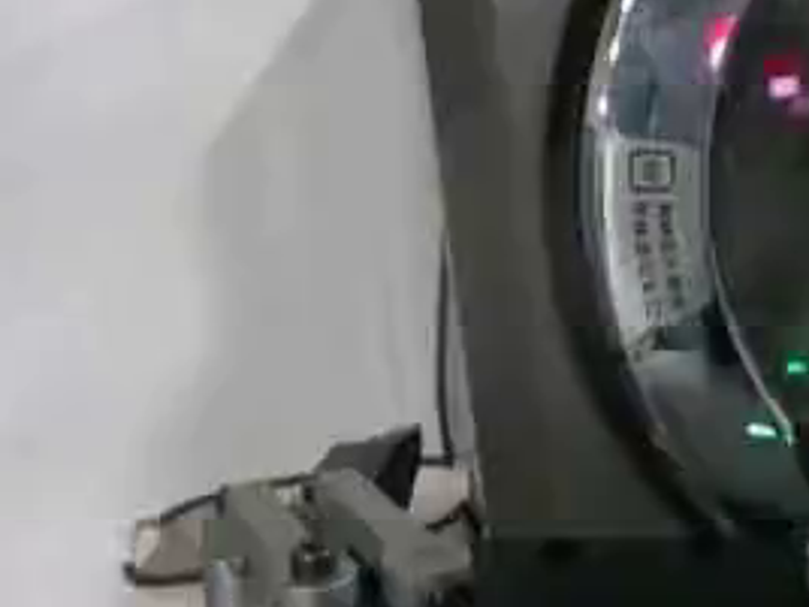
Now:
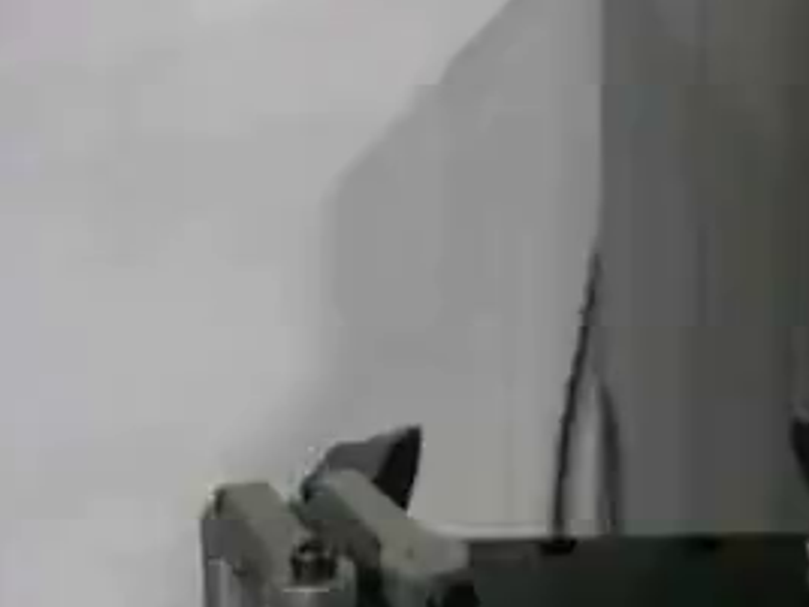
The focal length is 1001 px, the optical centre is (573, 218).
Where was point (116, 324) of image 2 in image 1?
[20, 322]
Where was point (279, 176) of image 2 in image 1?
[142, 168]
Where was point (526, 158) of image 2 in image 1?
[367, 116]
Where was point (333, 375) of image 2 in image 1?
[221, 337]
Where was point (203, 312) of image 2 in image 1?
[96, 299]
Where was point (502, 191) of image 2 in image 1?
[349, 149]
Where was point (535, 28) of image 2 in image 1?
out of view
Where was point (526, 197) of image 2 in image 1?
[372, 151]
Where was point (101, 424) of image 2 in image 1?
[23, 409]
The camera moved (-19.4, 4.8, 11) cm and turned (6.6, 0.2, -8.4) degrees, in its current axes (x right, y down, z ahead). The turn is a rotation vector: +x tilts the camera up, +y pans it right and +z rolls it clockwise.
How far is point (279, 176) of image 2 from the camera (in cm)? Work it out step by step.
In image 1: (142, 168)
Lens distortion: small
With the camera's turn undone = (142, 168) rotated by (-6.6, -0.2, 8.4) degrees = (143, 220)
Disparity in x = 143 - 279 = -136 px
Pixels from centre = 143 - 573 = -430 px
Depth = (focal length * move right - pixels from centre * move ahead) / disparity = (1001 * (-19.4) - (-430) * 11) / (-136) = (-19419.4 - (-4730)) / (-136) = -14689.4 / (-136) = 108.0 cm
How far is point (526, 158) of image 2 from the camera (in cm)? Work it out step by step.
In image 1: (367, 116)
Lens distortion: small
With the camera's turn undone = (367, 116) rotated by (-6.6, -0.2, 8.4) degrees = (373, 202)
Disparity in x = 373 - 526 = -153 px
Pixels from centre = 373 - 573 = -200 px
Depth = (focal length * move right - pixels from centre * move ahead) / disparity = (1001 * (-19.4) - (-200) * 11) / (-153) = (-19419.4 - (-2200)) / (-153) = -17219.4 / (-153) = 112.5 cm
